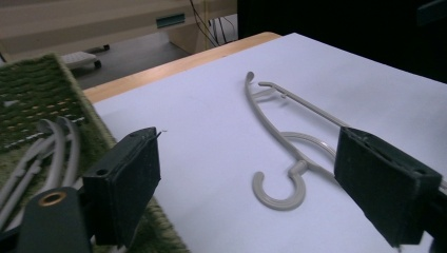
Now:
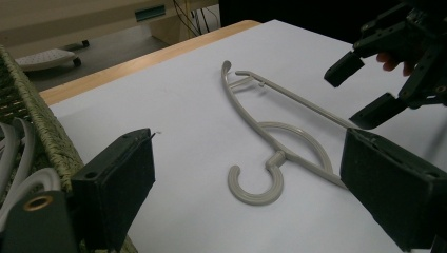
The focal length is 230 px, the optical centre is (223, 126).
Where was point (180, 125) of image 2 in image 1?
[207, 131]
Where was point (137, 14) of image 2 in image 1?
[158, 21]
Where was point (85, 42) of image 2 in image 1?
[106, 46]
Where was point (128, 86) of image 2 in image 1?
[156, 92]
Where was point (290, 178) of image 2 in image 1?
[312, 187]
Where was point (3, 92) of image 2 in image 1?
[52, 92]
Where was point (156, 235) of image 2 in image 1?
[187, 232]
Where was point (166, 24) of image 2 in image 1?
[184, 32]
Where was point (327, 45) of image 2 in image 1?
[346, 60]
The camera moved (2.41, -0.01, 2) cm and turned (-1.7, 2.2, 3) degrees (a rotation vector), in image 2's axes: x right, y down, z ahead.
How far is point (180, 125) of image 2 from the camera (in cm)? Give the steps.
Same point in image 1: (207, 131)
Lens distortion: small
With the camera's turn undone = (207, 131) rotated by (1.7, -2.2, -3) degrees = (198, 125)
Shift in x = 198 − 180 = 18 px
Pixels from centre = 198 − 223 = -25 px
Depth = (focal length × move right − pixels from centre × move ahead) / shift = (230 × 2.41 − (-25) × 2) / 18 = (554.3 − (-50)) / 18 = 604.3 / 18 = 33.6 cm
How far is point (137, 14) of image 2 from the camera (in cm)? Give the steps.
Same point in image 1: (158, 21)
Lens distortion: small
With the camera's turn undone = (158, 21) rotated by (1.7, -2.2, -3) degrees = (142, 15)
Shift in x = 142 − 137 = 5 px, too small to triangulate
Estimated depth ≈ 140.3 cm
